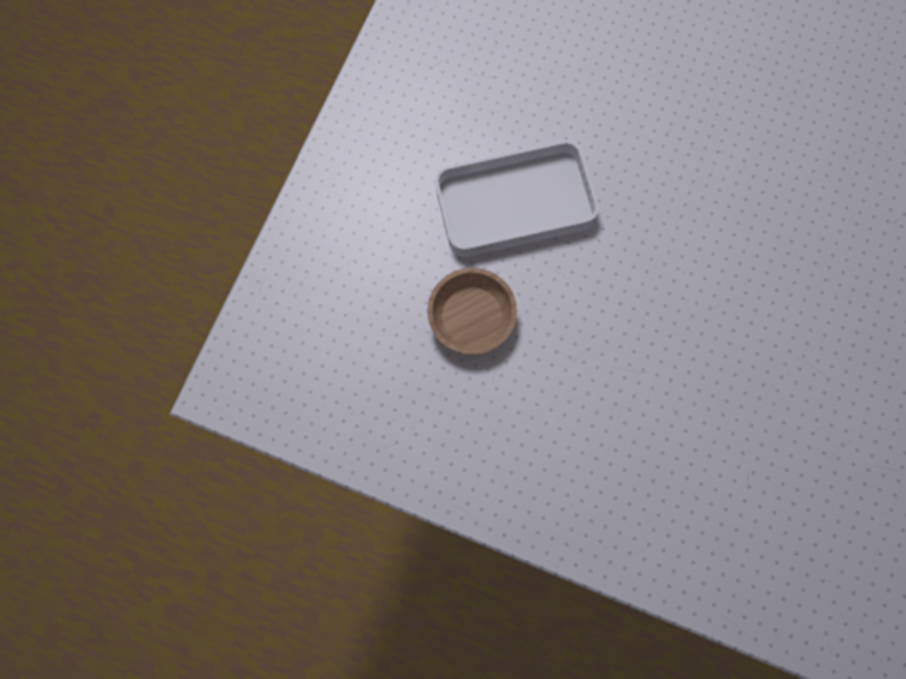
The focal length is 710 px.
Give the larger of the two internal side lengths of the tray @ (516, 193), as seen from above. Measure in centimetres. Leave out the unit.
11.9
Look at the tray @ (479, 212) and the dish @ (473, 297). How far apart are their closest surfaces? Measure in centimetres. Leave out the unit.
1.7
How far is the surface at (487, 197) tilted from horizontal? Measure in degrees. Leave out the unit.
0
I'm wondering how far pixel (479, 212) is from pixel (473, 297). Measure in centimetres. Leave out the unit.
7.4
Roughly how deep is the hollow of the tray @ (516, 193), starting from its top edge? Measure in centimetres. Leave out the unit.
1.6
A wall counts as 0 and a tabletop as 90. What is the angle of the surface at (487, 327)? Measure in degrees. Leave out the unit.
89
